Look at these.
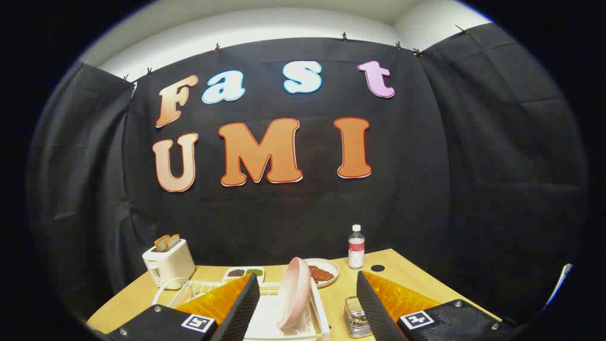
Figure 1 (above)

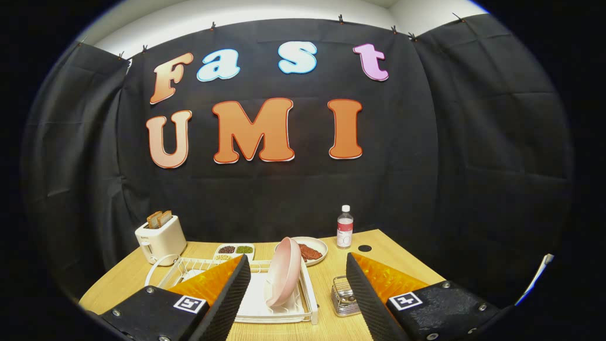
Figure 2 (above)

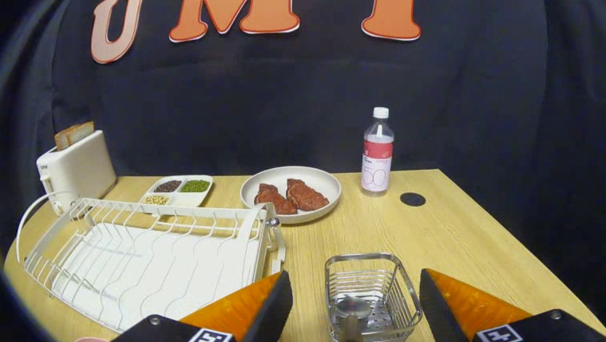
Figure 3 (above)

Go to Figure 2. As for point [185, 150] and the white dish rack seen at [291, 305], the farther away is point [185, 150].
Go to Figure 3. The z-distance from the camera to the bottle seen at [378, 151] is 45.5 cm.
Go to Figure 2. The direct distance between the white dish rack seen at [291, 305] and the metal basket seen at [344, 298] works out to 14.5 cm.
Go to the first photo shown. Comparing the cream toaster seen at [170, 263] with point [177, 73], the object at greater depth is point [177, 73].
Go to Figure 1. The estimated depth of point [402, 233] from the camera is 79.4 cm.
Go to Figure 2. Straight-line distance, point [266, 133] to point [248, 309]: 71.8 cm.
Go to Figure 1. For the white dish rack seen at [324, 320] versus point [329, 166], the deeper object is point [329, 166].
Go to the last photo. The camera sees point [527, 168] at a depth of 57.7 cm.
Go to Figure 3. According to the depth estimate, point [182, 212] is 36.5 cm from the camera.
